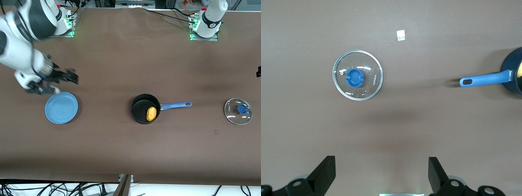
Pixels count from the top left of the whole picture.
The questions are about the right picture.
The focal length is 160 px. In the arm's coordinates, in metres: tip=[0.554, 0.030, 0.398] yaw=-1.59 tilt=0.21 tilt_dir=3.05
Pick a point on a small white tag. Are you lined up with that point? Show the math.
Small white tag: at (401, 35)
Spot straight below the gripper: (391, 83)
Offset right in the picture ~ 0.035 m
Offset up in the picture ~ 0.157 m
Picture right, in the arm's axes = (cos(yaw), sin(yaw)) = (cos(-1.59), sin(-1.59)) = (-0.019, -1.000)
Picture up, in the arm's axes = (-sin(yaw), cos(yaw)) = (1.000, -0.019)
Move = offset right * picture right + offset up * picture up = 0.035 * (-0.019, -1.000) + 0.157 * (1.000, -0.019) = (0.156, -0.038) m
New position = tip + move = (0.554, 0.030) + (0.156, -0.038) = (0.710, -0.008) m
Distance to move = sqrt(0.156**2 + (-0.038)**2) = 0.161 m
Lined up (within 0.02 m)? 0.161 >= 0.02, so no
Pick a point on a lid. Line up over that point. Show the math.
Lid: at (355, 78)
Spot straight below the gripper: (391, 83)
Offset right in the picture ~ -0.110 m
Offset up in the picture ~ 0.030 m
Picture right, in the arm's axes = (cos(yaw), sin(yaw)) = (cos(-1.59), sin(-1.59)) = (-0.019, -1.000)
Picture up, in the arm's axes = (-sin(yaw), cos(yaw)) = (1.000, -0.019)
Move = offset right * picture right + offset up * picture up = -0.110 * (-0.019, -1.000) + 0.030 * (1.000, -0.019) = (0.032, 0.109) m
New position = tip + move = (0.554, 0.030) + (0.032, 0.109) = (0.586, 0.139) m
Distance to move = sqrt(0.032**2 + 0.109**2) = 0.114 m
Lined up before moving (within 0.02 m)? 0.114 >= 0.02, so no
